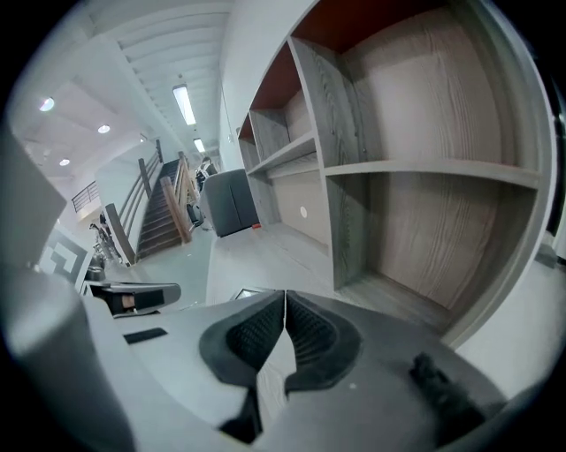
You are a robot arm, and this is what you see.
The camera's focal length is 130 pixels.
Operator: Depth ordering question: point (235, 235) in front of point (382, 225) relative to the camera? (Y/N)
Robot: N
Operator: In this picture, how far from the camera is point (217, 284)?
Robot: 39.8 centimetres
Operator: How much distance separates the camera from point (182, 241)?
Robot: 222.6 centimetres
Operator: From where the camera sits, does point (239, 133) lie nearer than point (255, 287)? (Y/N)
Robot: N
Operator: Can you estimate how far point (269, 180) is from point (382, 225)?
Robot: 65.4 centimetres
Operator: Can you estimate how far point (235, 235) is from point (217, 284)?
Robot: 43.8 centimetres
